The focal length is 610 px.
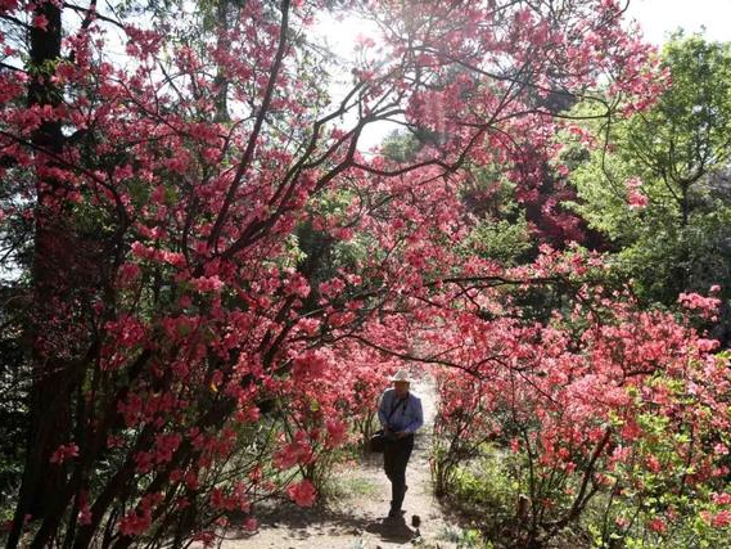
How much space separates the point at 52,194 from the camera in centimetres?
436

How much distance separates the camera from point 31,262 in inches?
181

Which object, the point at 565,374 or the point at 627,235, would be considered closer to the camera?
the point at 565,374

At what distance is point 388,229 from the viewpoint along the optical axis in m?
4.91

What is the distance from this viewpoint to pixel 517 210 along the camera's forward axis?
2180 centimetres

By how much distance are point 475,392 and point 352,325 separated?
352cm

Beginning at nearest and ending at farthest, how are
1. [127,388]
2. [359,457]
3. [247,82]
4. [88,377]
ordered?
[127,388] → [88,377] → [247,82] → [359,457]

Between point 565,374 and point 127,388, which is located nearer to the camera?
point 127,388

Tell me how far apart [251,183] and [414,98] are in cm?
121

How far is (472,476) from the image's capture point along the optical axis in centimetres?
718

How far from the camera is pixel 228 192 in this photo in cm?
352

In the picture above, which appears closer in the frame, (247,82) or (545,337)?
(247,82)

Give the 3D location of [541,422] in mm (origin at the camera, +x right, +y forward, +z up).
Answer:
(1838, 6354, -1543)

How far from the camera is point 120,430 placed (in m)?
5.01

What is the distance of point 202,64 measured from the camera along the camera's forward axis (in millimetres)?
4465

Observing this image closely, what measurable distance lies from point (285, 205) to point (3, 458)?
6202 mm

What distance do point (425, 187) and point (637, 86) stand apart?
1636 mm

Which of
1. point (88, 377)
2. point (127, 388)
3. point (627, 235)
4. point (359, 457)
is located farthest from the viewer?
point (627, 235)

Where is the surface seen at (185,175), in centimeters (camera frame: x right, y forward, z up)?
(-111, 376, 61)

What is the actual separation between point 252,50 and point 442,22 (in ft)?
4.60

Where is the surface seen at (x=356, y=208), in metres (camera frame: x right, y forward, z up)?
(-0.07, 4.87, 0.52)

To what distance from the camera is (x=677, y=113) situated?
14.9m

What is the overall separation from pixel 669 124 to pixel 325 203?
13.1 meters
